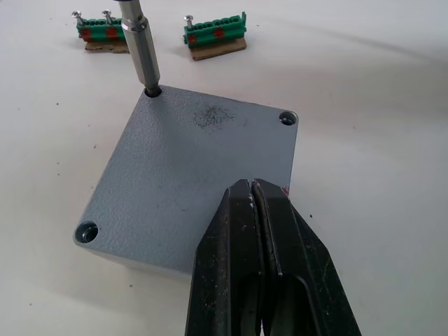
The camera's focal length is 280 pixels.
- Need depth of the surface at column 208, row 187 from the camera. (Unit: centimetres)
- Roughly 10.3 cm.
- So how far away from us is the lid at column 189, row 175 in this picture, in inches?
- Looks like 4.1 in.
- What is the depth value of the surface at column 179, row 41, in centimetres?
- About 22.1 cm from the camera.
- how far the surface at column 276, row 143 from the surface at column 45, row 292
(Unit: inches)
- I'd say 5.4 in.
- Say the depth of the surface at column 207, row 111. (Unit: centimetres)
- I'd estimate 11.9 cm.
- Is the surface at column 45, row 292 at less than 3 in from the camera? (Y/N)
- N.
